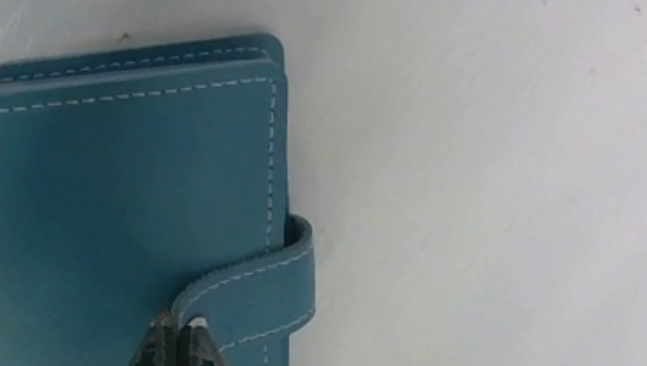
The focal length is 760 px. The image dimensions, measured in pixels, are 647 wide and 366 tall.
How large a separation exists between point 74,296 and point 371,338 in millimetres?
87

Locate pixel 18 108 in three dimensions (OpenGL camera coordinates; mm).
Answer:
(-54, 14, -131)

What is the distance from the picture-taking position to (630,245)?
234 mm

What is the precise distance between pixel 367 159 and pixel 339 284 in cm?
3.2

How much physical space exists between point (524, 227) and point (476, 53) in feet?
0.171

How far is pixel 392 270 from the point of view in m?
0.197

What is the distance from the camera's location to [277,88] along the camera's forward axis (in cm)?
15.2

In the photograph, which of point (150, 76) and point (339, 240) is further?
point (339, 240)

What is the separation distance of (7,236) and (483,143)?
11.7cm

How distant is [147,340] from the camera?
0.418 ft

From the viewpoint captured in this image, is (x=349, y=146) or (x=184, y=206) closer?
(x=184, y=206)

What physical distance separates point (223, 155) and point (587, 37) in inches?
3.96

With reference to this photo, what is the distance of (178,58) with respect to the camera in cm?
15.1

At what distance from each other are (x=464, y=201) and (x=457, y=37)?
0.041 meters

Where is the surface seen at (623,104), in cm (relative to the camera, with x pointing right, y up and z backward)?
(7.5, 1.9, -21.4)

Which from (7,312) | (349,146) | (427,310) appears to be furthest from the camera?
(427,310)

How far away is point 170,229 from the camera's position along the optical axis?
14.9 centimetres

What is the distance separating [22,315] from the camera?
141 millimetres

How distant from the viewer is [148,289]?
15.0 centimetres

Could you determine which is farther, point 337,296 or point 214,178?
point 337,296

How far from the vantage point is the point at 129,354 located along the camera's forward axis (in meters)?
0.153

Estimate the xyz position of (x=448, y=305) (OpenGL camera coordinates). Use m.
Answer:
(0.032, -0.033, -0.210)

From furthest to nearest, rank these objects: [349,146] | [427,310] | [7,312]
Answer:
[427,310] > [349,146] > [7,312]
